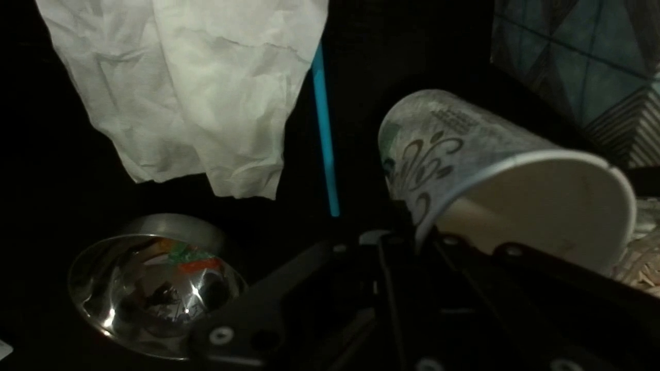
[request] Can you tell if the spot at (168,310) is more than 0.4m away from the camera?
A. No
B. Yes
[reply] A
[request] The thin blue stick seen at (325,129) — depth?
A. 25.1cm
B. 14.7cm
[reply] A
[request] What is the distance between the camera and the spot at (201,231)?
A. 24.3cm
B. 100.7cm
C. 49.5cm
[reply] A
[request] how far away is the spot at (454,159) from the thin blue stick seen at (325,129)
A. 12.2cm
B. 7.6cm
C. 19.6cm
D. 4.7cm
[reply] A
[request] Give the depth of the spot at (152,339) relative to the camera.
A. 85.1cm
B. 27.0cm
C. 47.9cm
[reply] B
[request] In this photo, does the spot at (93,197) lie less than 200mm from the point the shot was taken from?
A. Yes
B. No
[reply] B
